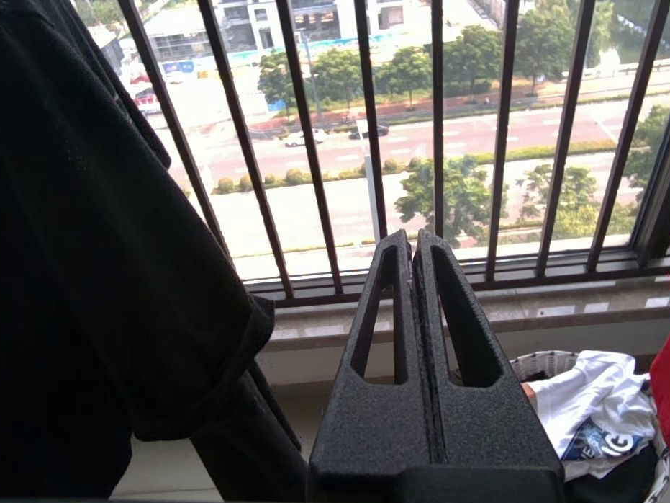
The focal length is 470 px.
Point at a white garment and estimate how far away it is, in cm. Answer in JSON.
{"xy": [594, 411], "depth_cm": 90.7}
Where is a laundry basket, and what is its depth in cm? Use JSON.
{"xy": [550, 362], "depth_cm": 102.0}
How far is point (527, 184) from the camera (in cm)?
107.0
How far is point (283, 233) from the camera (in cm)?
115.9
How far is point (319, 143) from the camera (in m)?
0.999
